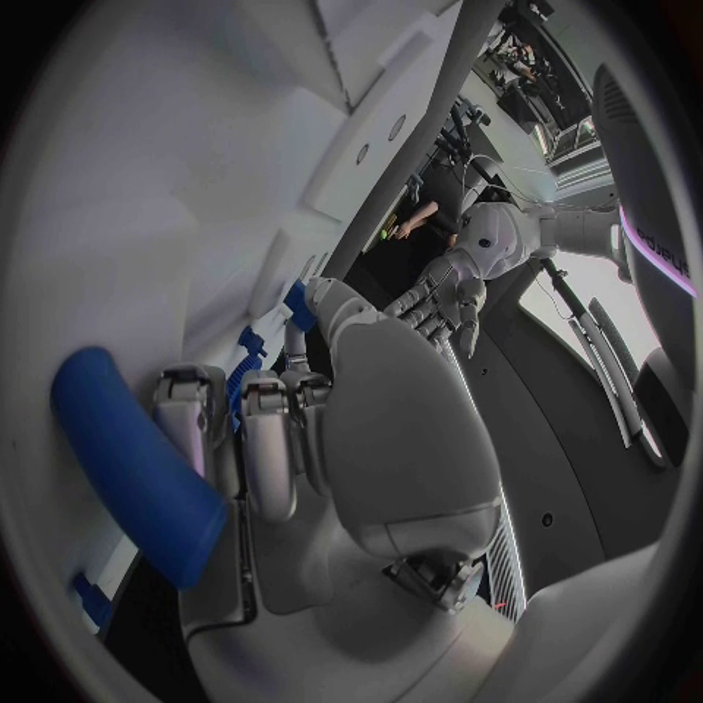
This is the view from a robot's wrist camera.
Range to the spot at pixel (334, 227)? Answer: It's 17.9 centimeters away.
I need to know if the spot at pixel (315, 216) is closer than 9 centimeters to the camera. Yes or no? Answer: no
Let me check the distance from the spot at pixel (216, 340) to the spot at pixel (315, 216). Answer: It's about 9.2 centimeters.
